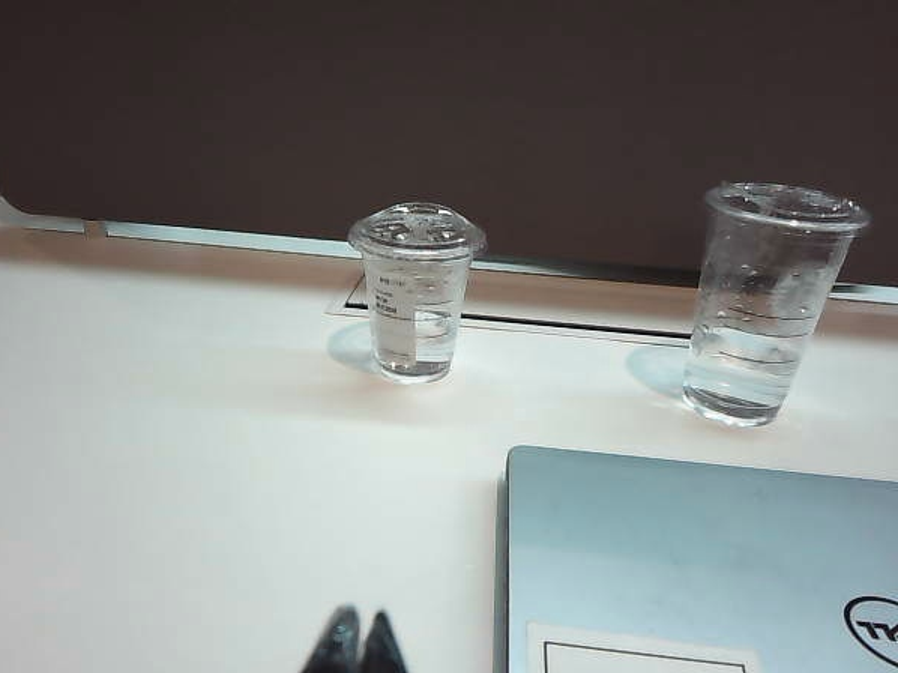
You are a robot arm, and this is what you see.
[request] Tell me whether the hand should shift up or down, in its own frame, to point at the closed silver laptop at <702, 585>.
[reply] To aim directly at the closed silver laptop at <702, 585>, the end effector must shift, in its own frame, down.
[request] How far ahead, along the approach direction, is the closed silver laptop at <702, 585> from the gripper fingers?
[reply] The closed silver laptop at <702, 585> lies ahead of the gripper tips, along the gripper axis, by 15.5 cm.
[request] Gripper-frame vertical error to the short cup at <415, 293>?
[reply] The up/down move of the end effector in its own frame that lines it up with the short cup at <415, 293> is 10.3 cm down.
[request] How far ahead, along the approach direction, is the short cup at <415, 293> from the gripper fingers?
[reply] The short cup at <415, 293> lies ahead of the gripper tips, along the gripper axis, by 36.1 cm.
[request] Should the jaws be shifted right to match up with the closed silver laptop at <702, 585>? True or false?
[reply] true
